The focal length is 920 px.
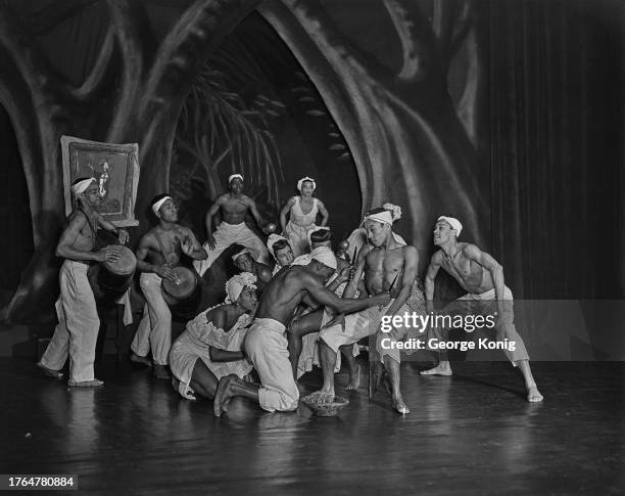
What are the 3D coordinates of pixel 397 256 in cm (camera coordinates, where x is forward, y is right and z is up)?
(655, 61, -6)

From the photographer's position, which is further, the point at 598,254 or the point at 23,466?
the point at 598,254

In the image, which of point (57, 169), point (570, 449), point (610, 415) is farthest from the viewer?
point (57, 169)

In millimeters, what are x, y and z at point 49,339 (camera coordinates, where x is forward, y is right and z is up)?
(8695, -2489, -860)

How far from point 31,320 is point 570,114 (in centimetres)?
606

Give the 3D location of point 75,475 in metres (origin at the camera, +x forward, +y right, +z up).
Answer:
(4.52, -1.17, -1.11)

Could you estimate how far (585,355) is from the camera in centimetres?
967

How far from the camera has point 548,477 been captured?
4.48 meters

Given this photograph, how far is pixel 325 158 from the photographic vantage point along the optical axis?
10367 millimetres

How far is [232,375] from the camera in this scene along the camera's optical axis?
6.12 metres

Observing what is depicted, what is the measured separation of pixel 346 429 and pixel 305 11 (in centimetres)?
575

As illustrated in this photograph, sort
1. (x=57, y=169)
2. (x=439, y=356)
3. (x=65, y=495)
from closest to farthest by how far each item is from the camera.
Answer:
1. (x=65, y=495)
2. (x=439, y=356)
3. (x=57, y=169)

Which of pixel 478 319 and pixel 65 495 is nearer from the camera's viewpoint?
pixel 65 495

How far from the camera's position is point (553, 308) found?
9836 millimetres

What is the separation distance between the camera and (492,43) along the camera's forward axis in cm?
991

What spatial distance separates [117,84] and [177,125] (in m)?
0.79

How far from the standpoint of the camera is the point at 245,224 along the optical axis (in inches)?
376

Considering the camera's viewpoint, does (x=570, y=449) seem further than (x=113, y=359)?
No

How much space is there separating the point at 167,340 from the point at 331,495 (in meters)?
3.96

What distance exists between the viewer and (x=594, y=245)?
9.92 metres

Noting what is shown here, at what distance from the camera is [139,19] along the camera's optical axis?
9.75 metres

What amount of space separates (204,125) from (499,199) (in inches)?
132

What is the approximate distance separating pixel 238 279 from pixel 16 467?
2.36m
